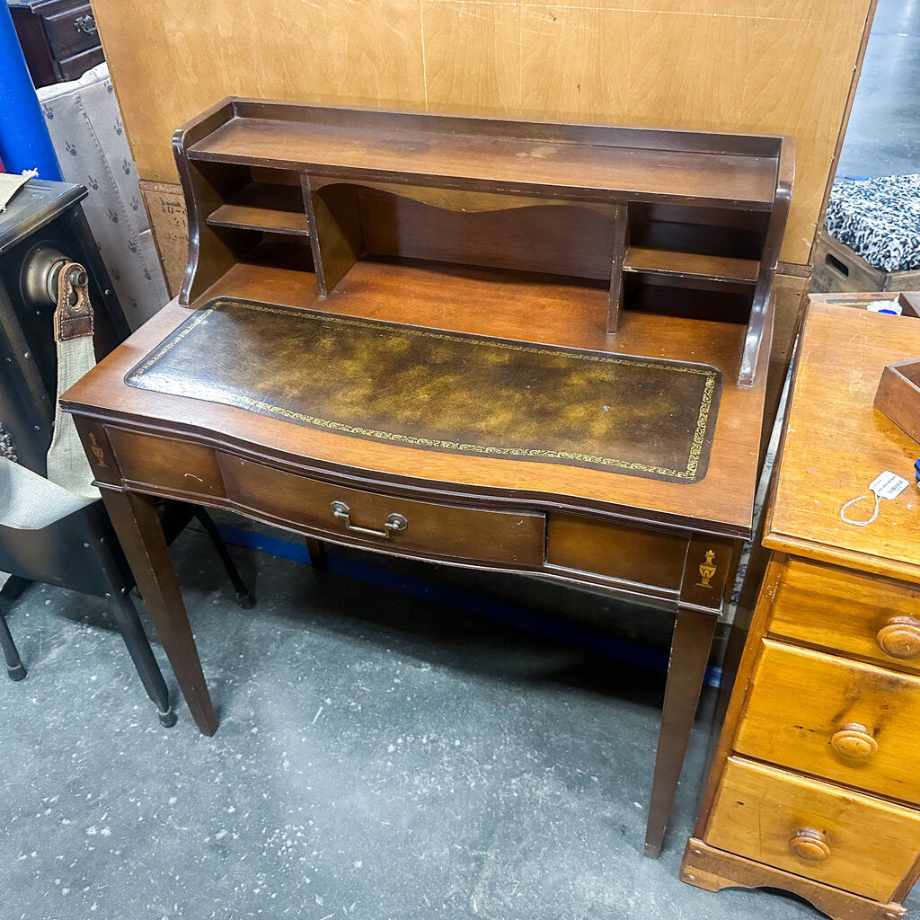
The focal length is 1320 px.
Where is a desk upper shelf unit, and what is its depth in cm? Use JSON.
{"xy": [491, 204], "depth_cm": 171.2}
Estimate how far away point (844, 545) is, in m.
1.439
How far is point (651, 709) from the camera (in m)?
2.163
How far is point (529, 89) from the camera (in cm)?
181.1
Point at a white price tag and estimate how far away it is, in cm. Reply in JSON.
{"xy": [880, 492], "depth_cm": 148.1}
